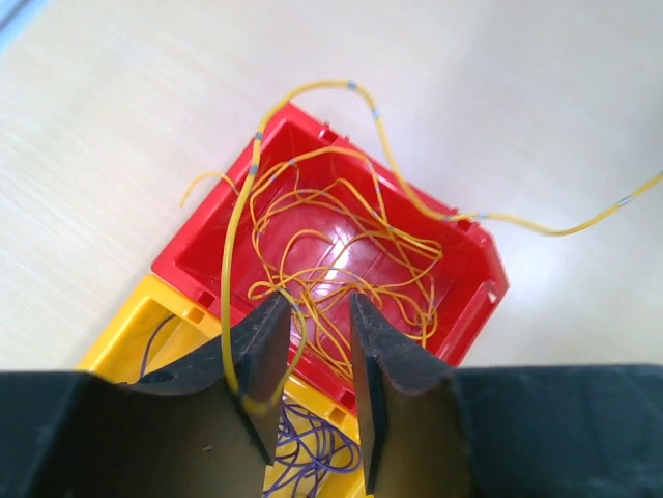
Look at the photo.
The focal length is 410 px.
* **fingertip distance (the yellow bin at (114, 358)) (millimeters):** 132
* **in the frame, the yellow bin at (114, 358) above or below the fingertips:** below
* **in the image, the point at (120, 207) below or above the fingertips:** above
